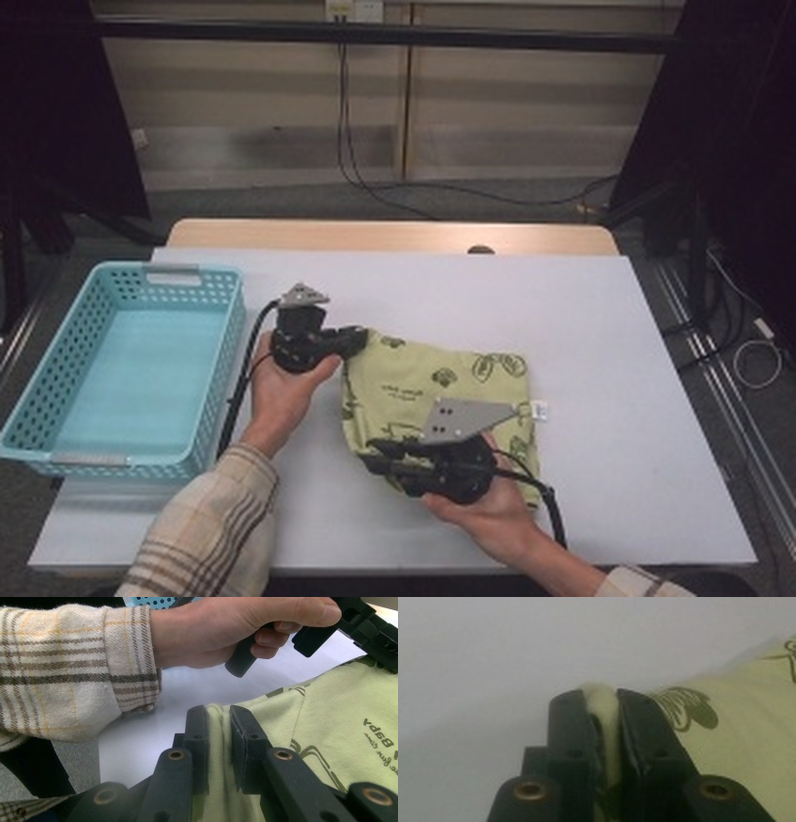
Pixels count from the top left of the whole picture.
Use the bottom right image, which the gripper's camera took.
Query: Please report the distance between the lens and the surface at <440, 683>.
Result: Roughly 17.1 cm.
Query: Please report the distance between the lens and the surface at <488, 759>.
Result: Roughly 15.7 cm.
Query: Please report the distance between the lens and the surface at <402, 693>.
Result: Roughly 16.2 cm.
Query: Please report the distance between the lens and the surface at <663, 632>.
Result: Roughly 24.5 cm.
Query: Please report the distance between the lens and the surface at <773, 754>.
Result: Roughly 17.7 cm.
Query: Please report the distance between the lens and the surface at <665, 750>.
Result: Roughly 8.2 cm.
